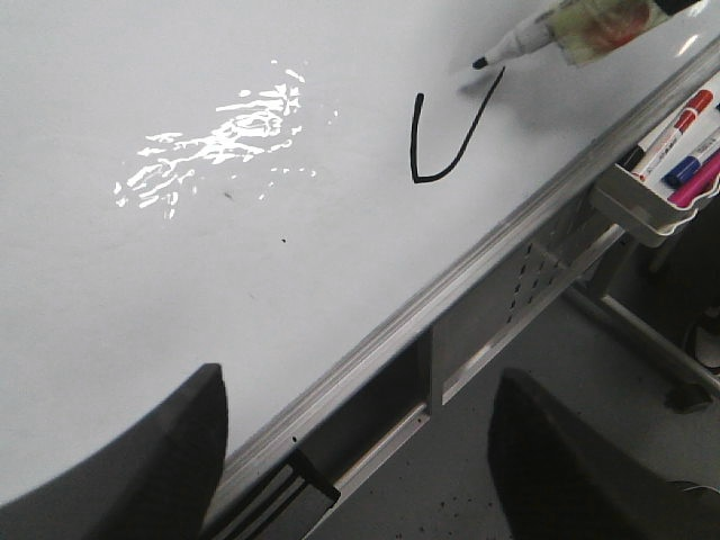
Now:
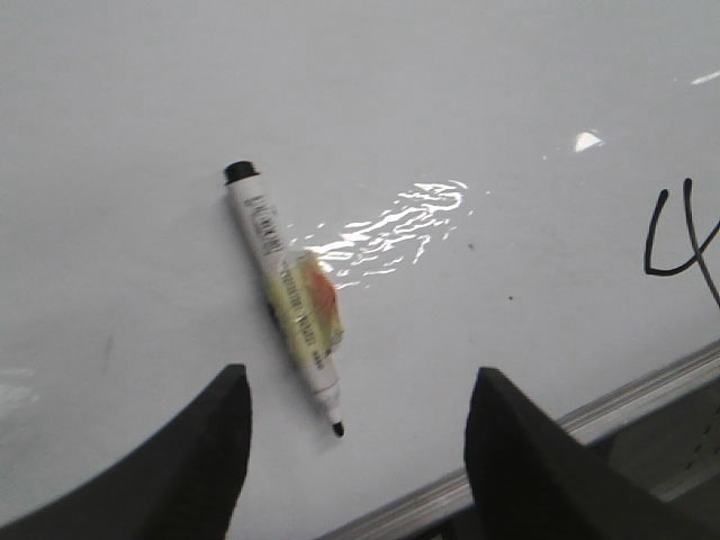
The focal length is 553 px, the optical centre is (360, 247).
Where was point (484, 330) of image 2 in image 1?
[263, 279]
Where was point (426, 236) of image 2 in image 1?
[173, 195]
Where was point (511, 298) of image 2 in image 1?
[284, 240]
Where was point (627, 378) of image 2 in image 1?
[415, 287]
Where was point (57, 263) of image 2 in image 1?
out of view
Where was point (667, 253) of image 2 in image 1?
[432, 157]
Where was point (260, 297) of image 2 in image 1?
out of view
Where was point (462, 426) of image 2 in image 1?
[263, 379]
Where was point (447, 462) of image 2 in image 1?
[254, 418]
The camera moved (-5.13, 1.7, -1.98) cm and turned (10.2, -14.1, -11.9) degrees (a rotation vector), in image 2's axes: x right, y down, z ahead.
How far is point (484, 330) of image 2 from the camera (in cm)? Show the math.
Match in image 1: (263, 279)
Lens distortion: small
Corrected for the turn = (263, 279) rotated by (-10.2, 14.1, 11.9) degrees = (384, 372)
Disparity in x = 384 - 484 = -100 px
Pixels from centre = 384 - 360 = 24 px
Depth = (focal length · move right - pixels from centre · move ahead) / disparity = (553 · (-5.13) - 24 · (-1.98)) / (-100) = (-2836.89 - (-47.52)) / (-100) = -2789.37 / (-100) = 27.9 cm
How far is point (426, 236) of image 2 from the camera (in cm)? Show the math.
Match in image 1: (173, 195)
Lens distortion: small
Corrected for the turn = (173, 195) rotated by (-10.2, 14.1, 11.9) degrees = (319, 272)
Disparity in x = 319 - 426 = -107 px
Pixels from centre = 319 - 360 = -41 px
Depth = (focal length · move right - pixels from centre · move ahead) / disparity = (553 · (-5.13) - (-41) · (-1.98)) / (-107) = (-2836.89 - 81.18) / (-107) = -2918.07 / (-107) = 27.3 cm
